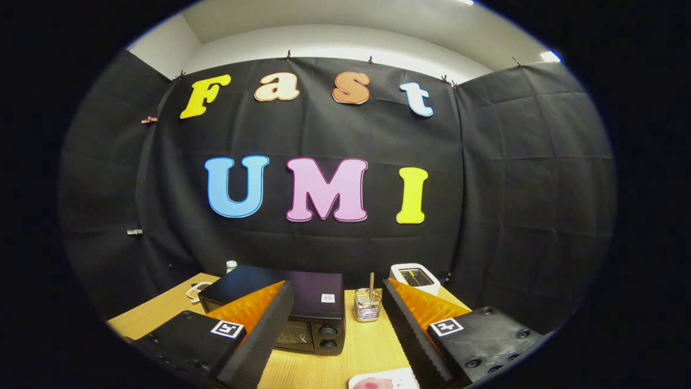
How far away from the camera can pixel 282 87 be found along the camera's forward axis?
32.80 inches

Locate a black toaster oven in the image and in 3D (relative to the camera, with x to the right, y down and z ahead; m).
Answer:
(305, 318), at (-0.072, 0.261, 0.283)

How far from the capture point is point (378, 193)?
0.895 meters

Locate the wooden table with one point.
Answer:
(317, 377)

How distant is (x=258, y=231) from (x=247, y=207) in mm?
132

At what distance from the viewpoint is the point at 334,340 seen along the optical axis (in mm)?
288

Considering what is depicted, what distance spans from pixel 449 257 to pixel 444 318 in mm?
1102

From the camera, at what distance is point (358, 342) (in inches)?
14.71

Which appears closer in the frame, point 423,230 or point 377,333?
point 377,333

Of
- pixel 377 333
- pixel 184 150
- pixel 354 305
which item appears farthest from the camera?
pixel 184 150

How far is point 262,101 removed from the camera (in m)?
0.815

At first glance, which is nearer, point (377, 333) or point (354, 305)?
point (377, 333)

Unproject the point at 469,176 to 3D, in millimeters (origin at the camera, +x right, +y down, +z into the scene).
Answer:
(714, -124, 952)

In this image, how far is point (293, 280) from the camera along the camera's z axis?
442 mm

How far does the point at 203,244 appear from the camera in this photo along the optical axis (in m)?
0.728

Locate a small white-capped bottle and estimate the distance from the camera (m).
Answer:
[232,266], 0.517 m

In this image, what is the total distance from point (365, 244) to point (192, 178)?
93.6 cm

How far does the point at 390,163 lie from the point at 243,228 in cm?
77.8

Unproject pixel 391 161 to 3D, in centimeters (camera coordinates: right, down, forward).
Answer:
(22.3, -18.5, 91.2)

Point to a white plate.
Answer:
(383,388)

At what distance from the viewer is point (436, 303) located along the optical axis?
8.9 cm
